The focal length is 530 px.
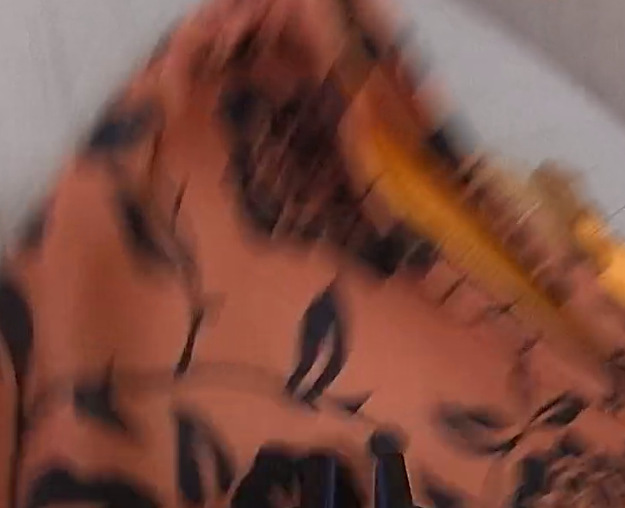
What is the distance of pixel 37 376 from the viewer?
0.11 meters

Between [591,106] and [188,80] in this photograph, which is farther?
[591,106]

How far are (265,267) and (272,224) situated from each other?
0.050 feet

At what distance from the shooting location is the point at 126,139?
0.14 meters

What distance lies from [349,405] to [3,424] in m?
0.10

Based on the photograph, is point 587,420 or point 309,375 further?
point 587,420

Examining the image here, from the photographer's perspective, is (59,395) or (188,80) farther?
(188,80)

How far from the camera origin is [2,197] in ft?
0.45

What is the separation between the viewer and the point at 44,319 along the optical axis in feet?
0.39

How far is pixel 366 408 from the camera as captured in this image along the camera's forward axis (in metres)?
0.15

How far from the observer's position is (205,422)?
0.420ft

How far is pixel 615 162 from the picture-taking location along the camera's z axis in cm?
34.1

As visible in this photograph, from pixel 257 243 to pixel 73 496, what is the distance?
91 mm

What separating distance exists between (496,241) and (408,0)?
0.677 ft

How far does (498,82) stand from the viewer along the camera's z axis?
30.7 centimetres

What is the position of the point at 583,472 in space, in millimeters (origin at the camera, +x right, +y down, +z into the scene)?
(109, 85, 180)

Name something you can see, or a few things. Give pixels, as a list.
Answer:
- yellow-orange band [436,207]

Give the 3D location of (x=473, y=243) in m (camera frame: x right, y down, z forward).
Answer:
(0.056, -0.005, 0.180)
